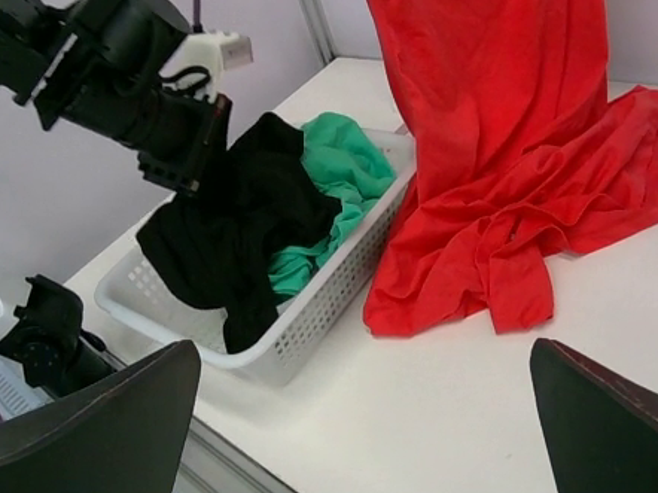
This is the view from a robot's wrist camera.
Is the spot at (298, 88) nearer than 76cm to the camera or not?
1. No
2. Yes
1
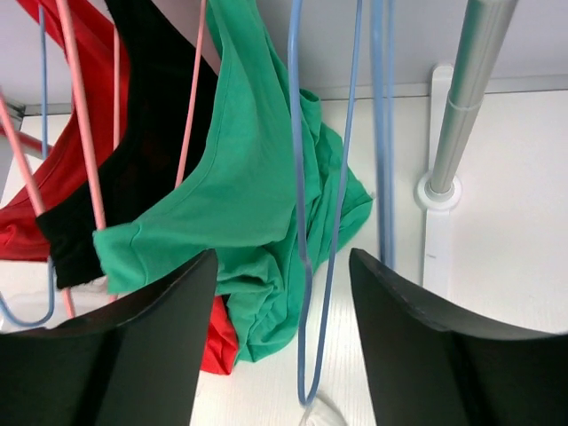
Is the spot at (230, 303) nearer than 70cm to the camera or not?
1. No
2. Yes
2
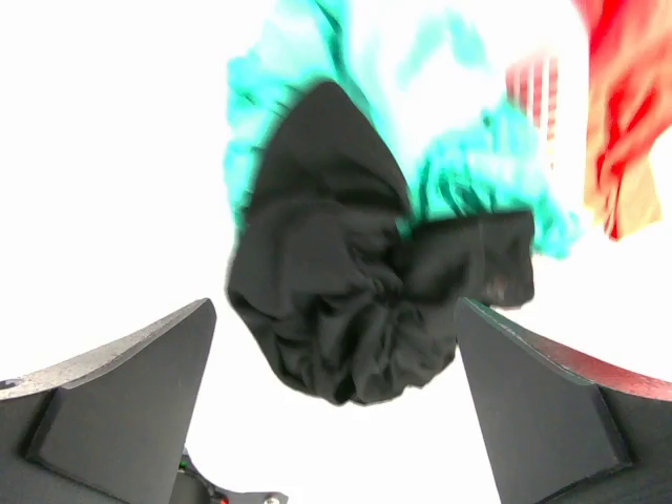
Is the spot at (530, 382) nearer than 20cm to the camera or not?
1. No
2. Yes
2
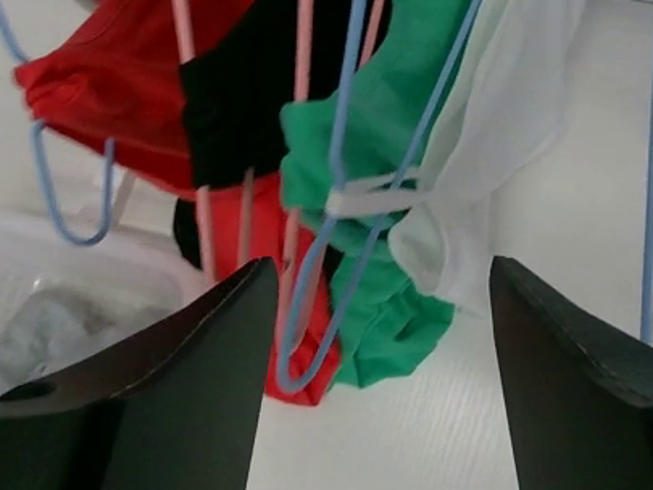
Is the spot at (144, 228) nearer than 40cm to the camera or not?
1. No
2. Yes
1
